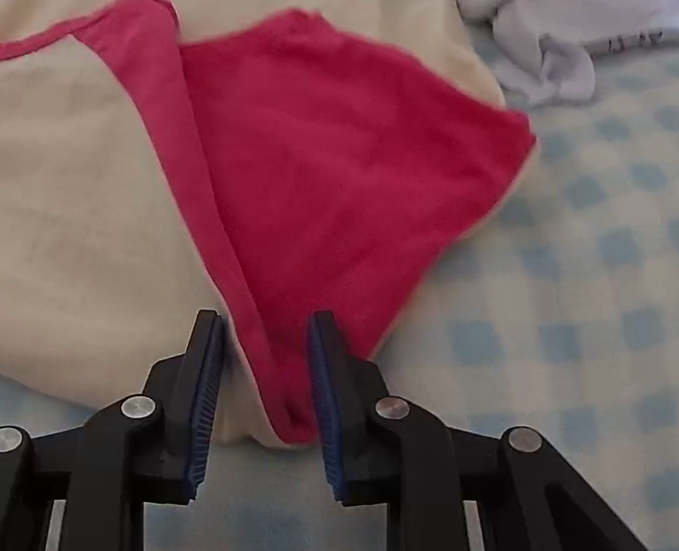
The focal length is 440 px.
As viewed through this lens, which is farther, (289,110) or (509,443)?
(289,110)

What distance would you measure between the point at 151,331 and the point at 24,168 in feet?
0.32

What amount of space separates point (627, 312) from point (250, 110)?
0.499 feet

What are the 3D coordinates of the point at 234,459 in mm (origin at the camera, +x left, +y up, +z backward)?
(29, -56, -122)

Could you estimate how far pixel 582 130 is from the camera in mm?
154

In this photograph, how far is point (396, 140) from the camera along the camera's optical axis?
0.16m

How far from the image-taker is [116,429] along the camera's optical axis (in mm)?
75

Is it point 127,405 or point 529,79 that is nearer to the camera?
point 127,405

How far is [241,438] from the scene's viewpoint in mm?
123

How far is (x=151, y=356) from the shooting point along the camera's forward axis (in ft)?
0.42

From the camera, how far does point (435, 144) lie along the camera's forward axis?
0.15m

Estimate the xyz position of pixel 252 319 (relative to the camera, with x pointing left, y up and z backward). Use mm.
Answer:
(25, -13, -125)

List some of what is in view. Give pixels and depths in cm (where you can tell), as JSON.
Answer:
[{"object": "checked bedspread", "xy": [659, 247]}, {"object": "pink panel", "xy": [335, 168], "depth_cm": 14.8}]

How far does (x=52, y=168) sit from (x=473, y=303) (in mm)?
167

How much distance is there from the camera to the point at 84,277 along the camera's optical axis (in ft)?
0.45

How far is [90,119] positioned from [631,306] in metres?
0.21

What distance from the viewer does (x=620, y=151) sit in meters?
0.14

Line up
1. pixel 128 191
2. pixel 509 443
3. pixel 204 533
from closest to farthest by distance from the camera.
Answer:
1. pixel 509 443
2. pixel 204 533
3. pixel 128 191
